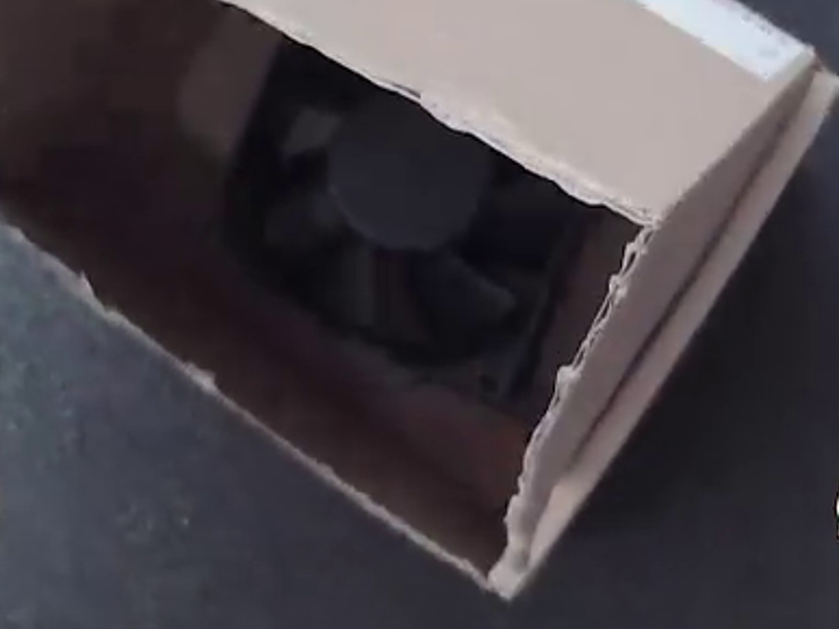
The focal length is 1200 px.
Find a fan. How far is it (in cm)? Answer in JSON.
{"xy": [421, 246], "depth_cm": 30.4}
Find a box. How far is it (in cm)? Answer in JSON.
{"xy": [181, 7], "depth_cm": 33.0}
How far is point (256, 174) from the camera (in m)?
0.318
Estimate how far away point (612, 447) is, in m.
0.238
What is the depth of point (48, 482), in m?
0.355
